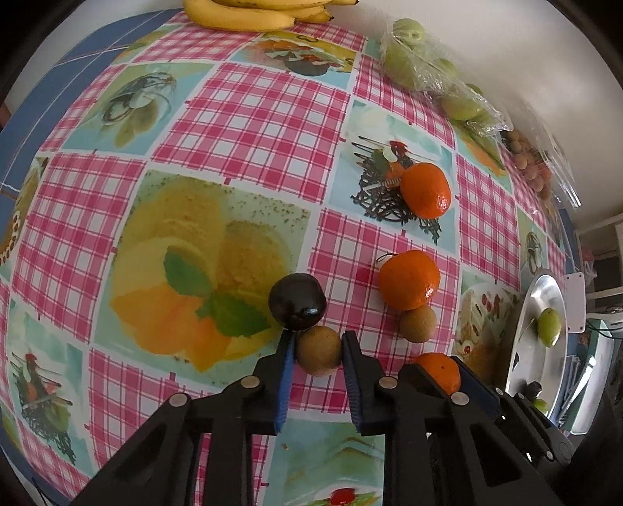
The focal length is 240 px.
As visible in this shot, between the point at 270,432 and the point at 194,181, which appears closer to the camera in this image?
the point at 270,432

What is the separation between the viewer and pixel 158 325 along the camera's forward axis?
0.108 meters

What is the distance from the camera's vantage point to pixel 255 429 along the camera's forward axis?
6.6 cm

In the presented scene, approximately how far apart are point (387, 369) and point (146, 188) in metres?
0.193

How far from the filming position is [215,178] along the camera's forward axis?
0.129 metres

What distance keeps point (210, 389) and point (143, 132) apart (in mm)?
179

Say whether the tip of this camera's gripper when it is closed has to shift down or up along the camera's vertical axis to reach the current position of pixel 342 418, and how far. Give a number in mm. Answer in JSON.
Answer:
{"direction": "down", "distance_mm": 54}

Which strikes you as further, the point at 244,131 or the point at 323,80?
the point at 323,80

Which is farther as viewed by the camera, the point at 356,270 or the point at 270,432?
the point at 356,270

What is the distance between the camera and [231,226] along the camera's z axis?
12.8 centimetres

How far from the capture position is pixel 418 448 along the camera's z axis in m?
0.047

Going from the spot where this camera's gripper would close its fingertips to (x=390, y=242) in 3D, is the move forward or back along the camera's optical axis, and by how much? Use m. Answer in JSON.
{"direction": "forward", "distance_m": 0.025}

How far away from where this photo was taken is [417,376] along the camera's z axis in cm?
11.1

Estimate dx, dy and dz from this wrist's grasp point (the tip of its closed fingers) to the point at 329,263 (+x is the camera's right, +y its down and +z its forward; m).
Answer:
(0.008, -0.041, 0.011)

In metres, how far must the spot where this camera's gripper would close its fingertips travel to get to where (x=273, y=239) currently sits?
0.059

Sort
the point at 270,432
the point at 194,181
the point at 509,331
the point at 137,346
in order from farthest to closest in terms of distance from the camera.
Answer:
the point at 509,331, the point at 194,181, the point at 137,346, the point at 270,432

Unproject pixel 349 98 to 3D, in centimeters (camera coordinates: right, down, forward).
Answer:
(3.0, -15.4, 16.8)

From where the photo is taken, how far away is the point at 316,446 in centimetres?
12.0

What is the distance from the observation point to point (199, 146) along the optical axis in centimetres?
12.8

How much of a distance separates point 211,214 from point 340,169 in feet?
0.298

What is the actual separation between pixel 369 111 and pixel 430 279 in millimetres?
154

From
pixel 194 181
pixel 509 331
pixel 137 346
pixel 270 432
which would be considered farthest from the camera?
pixel 509 331

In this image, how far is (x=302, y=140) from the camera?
14.9cm

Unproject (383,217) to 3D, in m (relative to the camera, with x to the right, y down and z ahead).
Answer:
(0.047, -0.039, 0.157)

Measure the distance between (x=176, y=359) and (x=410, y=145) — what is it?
9.29 inches

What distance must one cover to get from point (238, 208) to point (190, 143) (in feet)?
0.207

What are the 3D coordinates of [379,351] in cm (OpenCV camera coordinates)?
(4.1, 4.9, 14.2)
